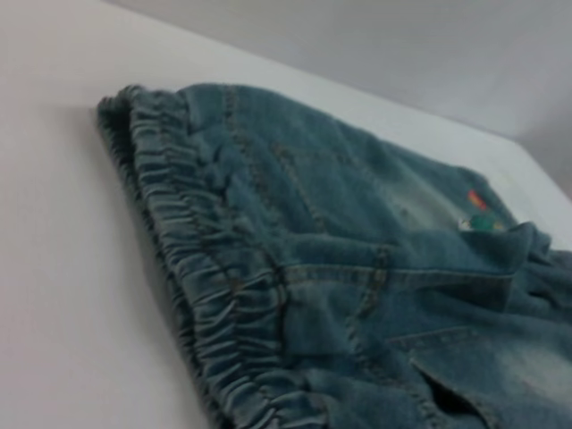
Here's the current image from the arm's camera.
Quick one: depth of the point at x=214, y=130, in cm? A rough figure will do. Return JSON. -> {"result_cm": 42}
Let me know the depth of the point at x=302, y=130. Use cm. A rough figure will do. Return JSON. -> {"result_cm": 50}
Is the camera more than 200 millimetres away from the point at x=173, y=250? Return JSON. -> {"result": true}
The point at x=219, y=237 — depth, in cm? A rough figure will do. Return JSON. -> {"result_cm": 34}
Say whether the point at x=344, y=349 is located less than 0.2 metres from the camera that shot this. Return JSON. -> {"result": false}
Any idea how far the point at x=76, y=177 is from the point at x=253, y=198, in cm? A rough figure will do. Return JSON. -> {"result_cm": 12}
